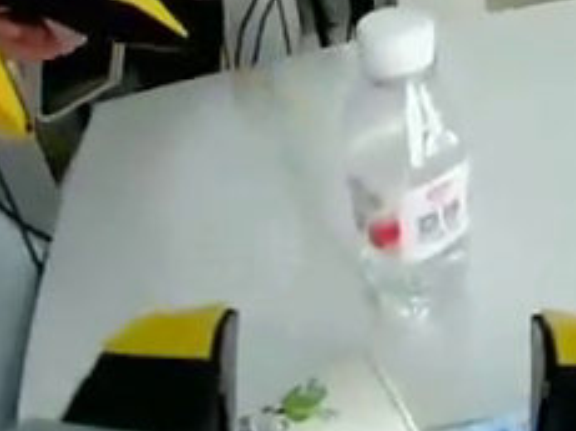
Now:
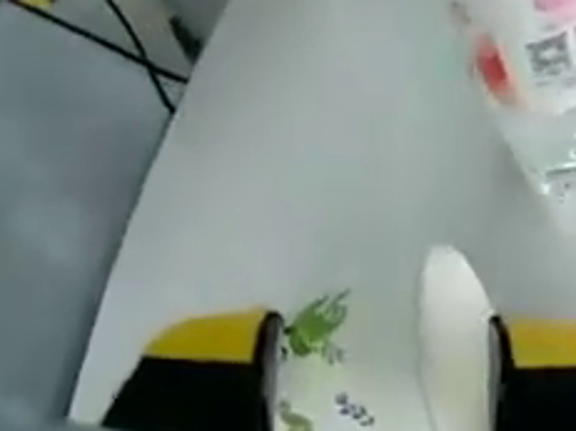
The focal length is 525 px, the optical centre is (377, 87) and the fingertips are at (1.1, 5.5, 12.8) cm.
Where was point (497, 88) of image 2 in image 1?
[386, 243]
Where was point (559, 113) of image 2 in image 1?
[422, 257]
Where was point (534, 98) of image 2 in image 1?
[413, 249]
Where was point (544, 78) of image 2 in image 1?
[424, 237]
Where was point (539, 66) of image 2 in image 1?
[422, 230]
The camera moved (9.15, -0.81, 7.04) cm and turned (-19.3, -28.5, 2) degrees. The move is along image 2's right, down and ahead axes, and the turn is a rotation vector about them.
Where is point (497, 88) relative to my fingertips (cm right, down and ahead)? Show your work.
Match in image 1: (386, 243)
Lens distortion: small
With the camera's turn undone = (386, 243) rotated by (19.3, 28.5, -2) degrees = (672, 62)
Shift in x = 672 - 497 = 175 px
Pixels from centre = 672 - 377 = 295 px
Depth = (focal length * move right - pixels from centre * move ahead) / shift = (525 * 9.15 - 295 * 7.04) / 175 = (4803.75 - 2076.8) / 175 = 2726.95 / 175 = 15.6 cm
Right of the camera = (x - centre x) * depth / focal length = (497 - 377) * 15.6 / 525 = 3.6 cm
Down from the camera = (y - centre y) * depth / focal length = (88 - 87) * 15.6 / 525 = 0.0 cm
Offset = (right, down, depth) - fingertips = (3.6, 0.0, 15.6) - (1.1, 5.5, 12.8) = (2.5, -5.5, 2.8) cm
If I closed now, would that point be between the fingertips? no
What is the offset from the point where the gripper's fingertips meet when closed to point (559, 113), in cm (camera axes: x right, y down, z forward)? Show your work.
Match in image 1: (422, 257)
Lens distortion: small
With the camera's turn undone = (422, 257) rotated by (19.3, 28.5, -2) degrees = (718, 78)
Shift in x = 718 - 559 = 159 px
Pixels from centre = 718 - 377 = 341 px
Depth = (focal length * move right - pixels from centre * move ahead) / shift = (525 * 9.15 - 341 * 7.04) / 159 = (4803.75 - 2400.64) / 159 = 2403.11 / 159 = 15.1 cm
Right of the camera: about 5.5 cm
Down from the camera: about 0.8 cm
Offset = (right, down, depth) - fingertips = (5.5, 0.8, 15.1) - (1.1, 5.5, 12.8) = (4.4, -4.7, 2.3) cm
If I closed now, would that point be between the fingertips? no
